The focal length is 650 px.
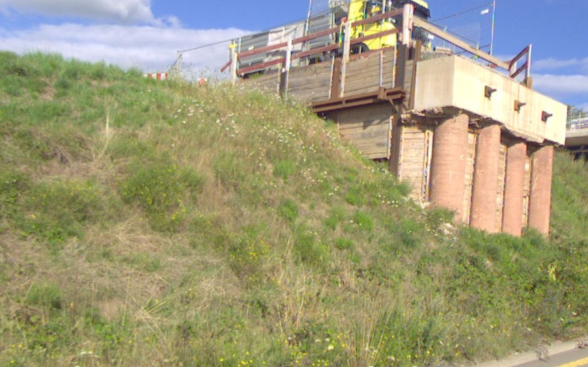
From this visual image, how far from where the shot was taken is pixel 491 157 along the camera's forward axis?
57.7 ft

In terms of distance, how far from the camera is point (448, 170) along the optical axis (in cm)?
1652

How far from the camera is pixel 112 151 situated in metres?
11.6

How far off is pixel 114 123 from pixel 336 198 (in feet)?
16.2

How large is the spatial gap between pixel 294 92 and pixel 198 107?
3686 millimetres

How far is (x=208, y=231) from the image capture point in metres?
10.4

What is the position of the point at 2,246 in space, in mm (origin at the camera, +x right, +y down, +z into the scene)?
(-3939, 818, 8716)

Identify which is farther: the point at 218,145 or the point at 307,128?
the point at 307,128

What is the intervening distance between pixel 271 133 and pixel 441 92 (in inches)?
174

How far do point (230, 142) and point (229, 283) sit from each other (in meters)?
5.30

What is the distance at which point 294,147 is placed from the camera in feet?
51.8

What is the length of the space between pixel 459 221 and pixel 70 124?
31.5 feet

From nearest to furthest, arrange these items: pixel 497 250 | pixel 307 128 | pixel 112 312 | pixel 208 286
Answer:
pixel 112 312, pixel 208 286, pixel 497 250, pixel 307 128

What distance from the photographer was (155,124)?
13.6m

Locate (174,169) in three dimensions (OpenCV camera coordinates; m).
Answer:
(-1.99, -0.22, 10.87)

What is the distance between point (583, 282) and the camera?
10.1 meters

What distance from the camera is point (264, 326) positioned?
823 centimetres

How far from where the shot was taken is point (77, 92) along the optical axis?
46.6 feet

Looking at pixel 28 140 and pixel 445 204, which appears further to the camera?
pixel 445 204

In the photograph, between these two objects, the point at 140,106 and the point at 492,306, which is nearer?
the point at 492,306

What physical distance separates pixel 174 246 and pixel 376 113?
9.52 meters

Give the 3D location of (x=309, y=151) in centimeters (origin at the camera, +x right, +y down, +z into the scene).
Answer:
(39, -76, 1629)

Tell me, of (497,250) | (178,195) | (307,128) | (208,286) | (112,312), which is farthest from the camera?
(307,128)
